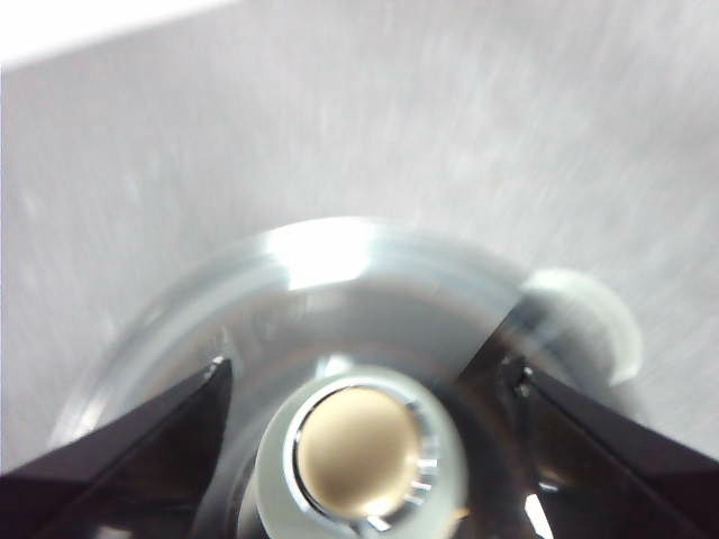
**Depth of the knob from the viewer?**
16.3cm

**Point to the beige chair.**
I can't find the beige chair in this picture.

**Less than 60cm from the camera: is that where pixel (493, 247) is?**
yes

